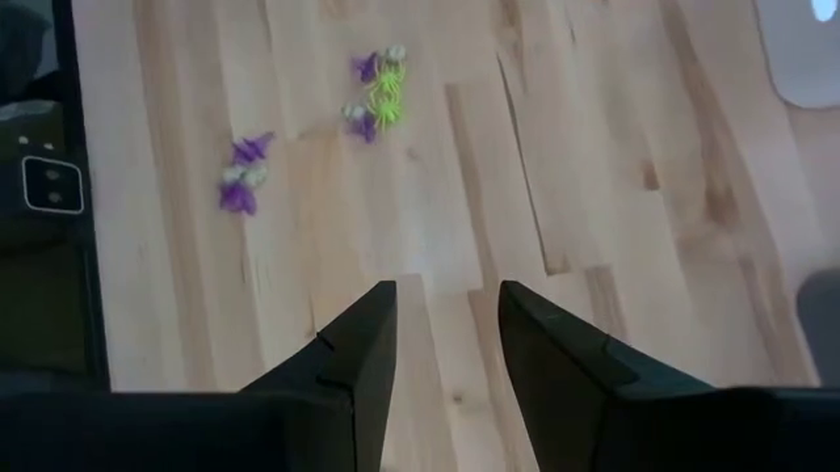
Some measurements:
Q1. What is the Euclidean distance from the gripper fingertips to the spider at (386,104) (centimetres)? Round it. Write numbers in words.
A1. twenty-five centimetres

